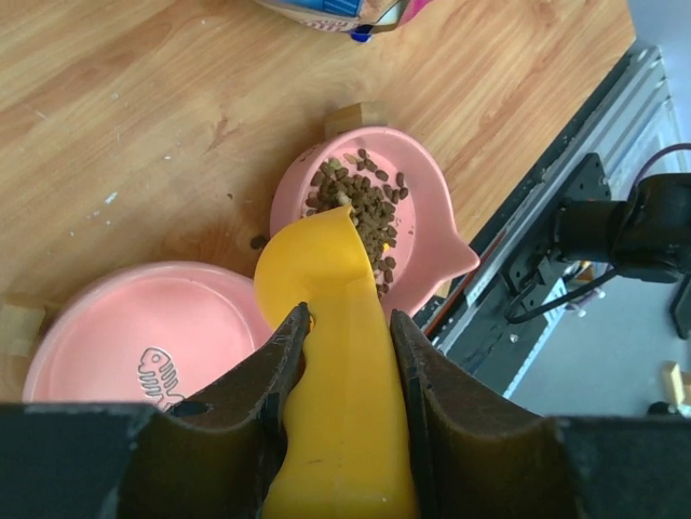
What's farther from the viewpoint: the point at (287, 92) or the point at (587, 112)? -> The point at (587, 112).
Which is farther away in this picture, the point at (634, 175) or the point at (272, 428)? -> The point at (634, 175).
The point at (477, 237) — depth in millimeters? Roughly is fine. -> About 438mm.
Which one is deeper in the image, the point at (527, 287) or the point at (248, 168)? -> The point at (527, 287).
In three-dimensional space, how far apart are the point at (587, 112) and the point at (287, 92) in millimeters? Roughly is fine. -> About 383mm.
